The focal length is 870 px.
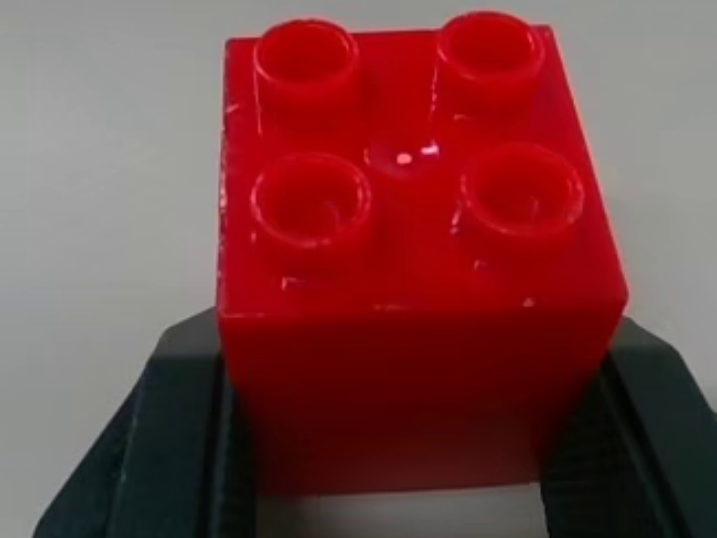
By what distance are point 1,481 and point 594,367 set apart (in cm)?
6.2

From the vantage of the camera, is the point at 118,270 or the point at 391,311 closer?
the point at 391,311

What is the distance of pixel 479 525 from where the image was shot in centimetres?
9.1

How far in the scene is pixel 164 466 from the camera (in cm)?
6.6

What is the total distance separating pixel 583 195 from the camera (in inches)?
2.71

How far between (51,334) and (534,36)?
64 mm

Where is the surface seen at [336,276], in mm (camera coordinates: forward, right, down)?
(68, -2, 1)

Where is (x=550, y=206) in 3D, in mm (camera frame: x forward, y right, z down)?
(71, 15, -5)

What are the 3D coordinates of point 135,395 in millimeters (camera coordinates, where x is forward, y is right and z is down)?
(74, -19, 11)

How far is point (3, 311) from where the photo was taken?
0.339 feet

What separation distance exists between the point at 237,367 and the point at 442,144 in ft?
0.085

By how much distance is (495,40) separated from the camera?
0.078 m

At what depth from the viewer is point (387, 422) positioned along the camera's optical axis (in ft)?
0.260

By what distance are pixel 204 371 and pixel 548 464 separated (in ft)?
0.115

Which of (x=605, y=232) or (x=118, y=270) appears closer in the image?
(x=605, y=232)

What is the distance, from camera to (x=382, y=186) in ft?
0.241

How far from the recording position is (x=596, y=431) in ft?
0.250

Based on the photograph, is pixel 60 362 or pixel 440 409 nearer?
pixel 440 409

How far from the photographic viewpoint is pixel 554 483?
0.085 meters

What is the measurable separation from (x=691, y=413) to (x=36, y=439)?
6.6 centimetres

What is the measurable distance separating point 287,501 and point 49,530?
0.032 metres
